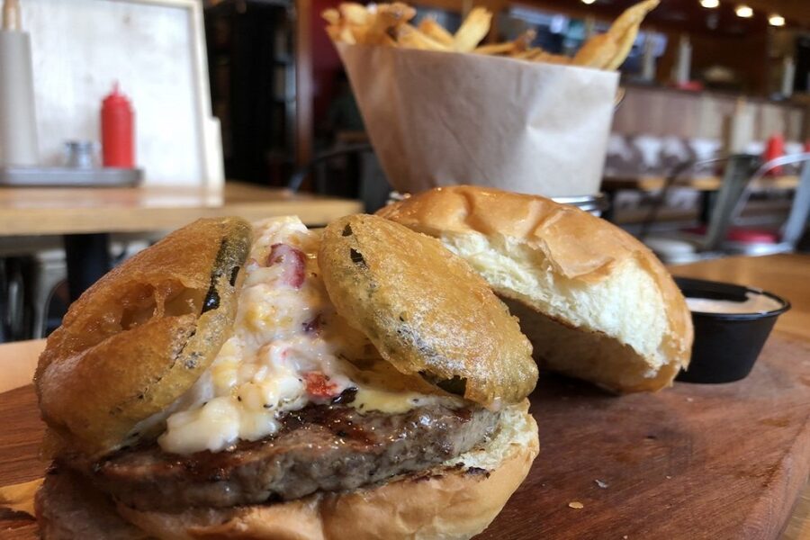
Operator: Tell me the distance from the viewpoint to the beef patty located at (293, 456). Answer in inches. Digits only.
Robot: 10.2
Operator: Please report the distance between the lens and the burger top bun located at (564, 283). Answer in inches. Digits only.
Robot: 13.3
Operator: Q: distance between the beef patty located at (293, 456) and the burger top bun located at (564, 283)? Answer in inches. Digits only.
Robot: 4.7
Operator: Looking at this photo, is the black plastic sauce cup located at (725, 333) or the breaded fried pickle located at (141, 335) farther from where the picture was taken?
Robot: black plastic sauce cup
Operator: For the spot at pixel (281, 347) and the spot at pixel (491, 121), which is farther from the camera?
Robot: spot at pixel (491, 121)
Operator: In this photo, does the spot at pixel (296, 271) lie less than 20in from the point the shot was taken from? (yes/no)
Robot: Yes.
